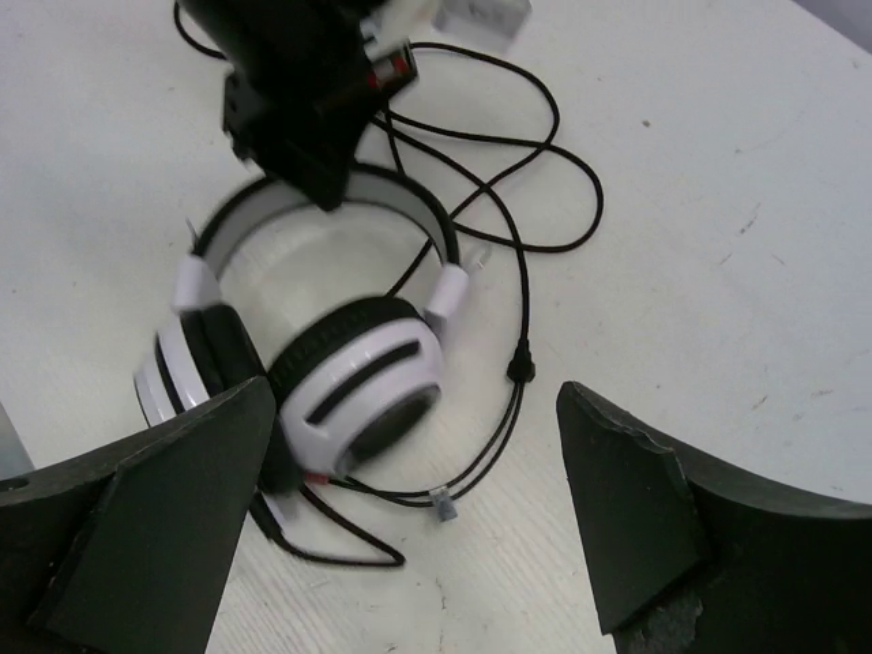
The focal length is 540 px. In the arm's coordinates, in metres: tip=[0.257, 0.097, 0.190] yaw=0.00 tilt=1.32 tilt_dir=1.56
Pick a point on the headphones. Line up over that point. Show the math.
Headphones: at (357, 375)
Where the gripper would land: (409, 489)
Offset right in the picture ≈ -0.023 m
Offset up in the picture ≈ 0.029 m
Picture right, in the arm's axes = (cos(yaw), sin(yaw)) = (cos(0.00), sin(0.00)) = (1.000, 0.000)
Picture up, in the arm's axes = (-sin(yaw), cos(yaw)) = (0.000, 1.000)
Move = offset right × picture right + offset up × picture up = -0.023 × (1.000, 0.000) + 0.029 × (0.000, 1.000) = (-0.023, 0.029) m
Target = tip + move = (0.257, 0.097) + (-0.023, 0.029) = (0.234, 0.126) m
Length of the move = √((-0.023)² + 0.029²) = 0.037 m
Lined up already (within 0.02 m)? 0.037 ≥ 0.02, so no
